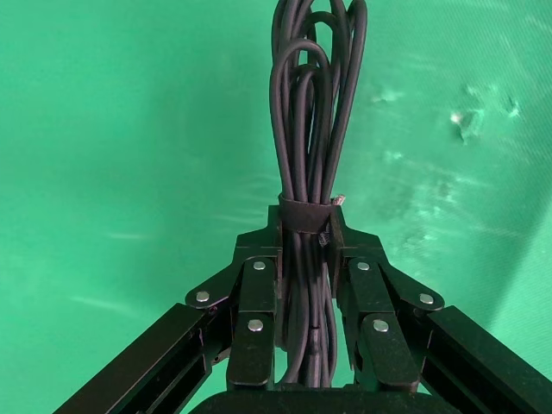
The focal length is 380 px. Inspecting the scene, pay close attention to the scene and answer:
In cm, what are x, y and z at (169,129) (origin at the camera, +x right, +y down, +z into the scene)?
(-5.6, -4.1, 19.9)

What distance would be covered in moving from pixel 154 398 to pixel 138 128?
15.1 cm

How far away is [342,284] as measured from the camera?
123 millimetres

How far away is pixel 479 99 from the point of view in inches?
7.11

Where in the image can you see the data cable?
[310,164]

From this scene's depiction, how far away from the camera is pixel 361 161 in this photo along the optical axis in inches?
7.49

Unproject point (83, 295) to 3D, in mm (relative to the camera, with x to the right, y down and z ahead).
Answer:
(-111, 51, 217)

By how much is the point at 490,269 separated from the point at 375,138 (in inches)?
3.55

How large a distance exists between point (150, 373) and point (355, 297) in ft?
0.18

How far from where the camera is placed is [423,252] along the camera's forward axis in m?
0.19

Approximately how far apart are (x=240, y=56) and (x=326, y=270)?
4.53 inches

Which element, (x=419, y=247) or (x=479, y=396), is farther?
(x=419, y=247)

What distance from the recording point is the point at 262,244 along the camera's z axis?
13.6 centimetres

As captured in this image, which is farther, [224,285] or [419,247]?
[419,247]

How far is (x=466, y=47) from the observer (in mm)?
178

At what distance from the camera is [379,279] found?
11.2 centimetres

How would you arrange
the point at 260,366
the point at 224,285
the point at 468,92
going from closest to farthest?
the point at 260,366 → the point at 224,285 → the point at 468,92

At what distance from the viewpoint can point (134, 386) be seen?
0.08 meters
